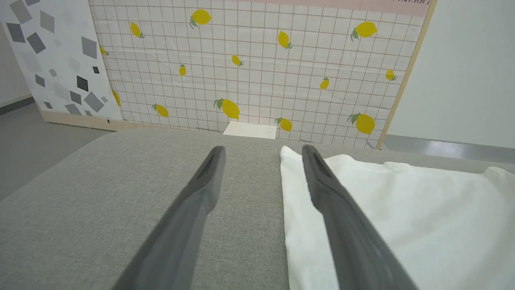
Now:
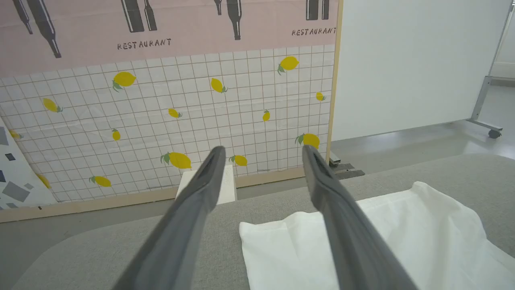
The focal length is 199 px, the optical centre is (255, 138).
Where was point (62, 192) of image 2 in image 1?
[129, 112]
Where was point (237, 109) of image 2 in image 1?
[296, 70]
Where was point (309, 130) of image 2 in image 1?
[367, 111]
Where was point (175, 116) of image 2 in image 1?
[237, 64]
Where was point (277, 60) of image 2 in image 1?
[353, 23]
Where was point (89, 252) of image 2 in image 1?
[145, 137]
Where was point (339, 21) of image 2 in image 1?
out of view
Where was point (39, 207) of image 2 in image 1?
[108, 120]
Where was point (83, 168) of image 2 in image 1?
[149, 95]
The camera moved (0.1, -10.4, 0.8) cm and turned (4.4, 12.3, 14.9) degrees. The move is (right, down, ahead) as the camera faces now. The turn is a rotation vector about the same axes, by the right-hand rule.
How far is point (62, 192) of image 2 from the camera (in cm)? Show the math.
In image 1: (129, 112)
Lens distortion: too large to triangulate
Depth by eye ~ 84.3 cm
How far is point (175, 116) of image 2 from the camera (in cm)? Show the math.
In image 1: (237, 64)
Lens distortion: small
With the camera's turn undone = (237, 64) rotated by (-4.4, -12.3, -14.9) degrees = (176, 90)
Parallax in y = 90 - 116 = -26 px
Pixels from centre = 90 - 138 = -48 px
Depth = (focal length * move down - pixels from centre * move ahead) / parallax = (199 * (-10.4) - (-48) * 0.8) / (-26) = (-2069.6 - (-38.4)) / (-26) = -2031.2 / (-26) = 78.1 cm
